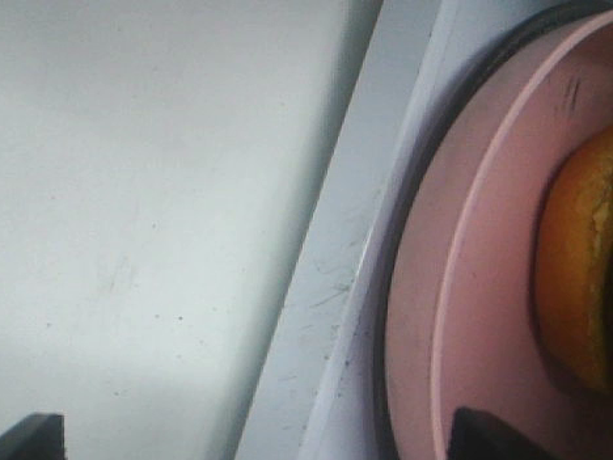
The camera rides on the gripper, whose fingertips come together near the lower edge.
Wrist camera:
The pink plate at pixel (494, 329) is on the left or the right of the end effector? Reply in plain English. In this image, the pink plate at pixel (494, 329) sits on the gripper's right.
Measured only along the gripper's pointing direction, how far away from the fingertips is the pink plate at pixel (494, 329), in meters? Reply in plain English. Along where the gripper points, the separation between its tips and the pink plate at pixel (494, 329) is 0.112 m.
